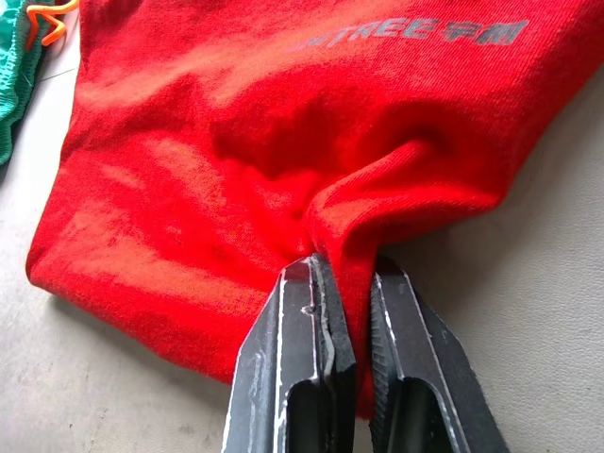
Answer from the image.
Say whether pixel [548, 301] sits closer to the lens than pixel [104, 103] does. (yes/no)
Yes
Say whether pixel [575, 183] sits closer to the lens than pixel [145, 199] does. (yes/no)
Yes
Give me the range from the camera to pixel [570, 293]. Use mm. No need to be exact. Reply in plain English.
From where the picture was taken, pixel [570, 293] is about 79 millimeters away.
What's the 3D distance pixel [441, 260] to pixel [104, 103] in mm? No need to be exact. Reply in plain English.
The straight-line distance between pixel [441, 260] and pixel [104, 103] is 168 millimeters.
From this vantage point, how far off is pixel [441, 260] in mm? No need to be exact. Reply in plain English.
The range from the camera to pixel [441, 260] is 93 millimeters.
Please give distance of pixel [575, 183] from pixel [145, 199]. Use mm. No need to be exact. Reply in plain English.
From pixel [575, 183] to pixel [145, 199] it is 135 millimeters.
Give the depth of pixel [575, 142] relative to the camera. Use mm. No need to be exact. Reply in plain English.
Judging by eye, pixel [575, 142] is 86 millimeters from the camera.
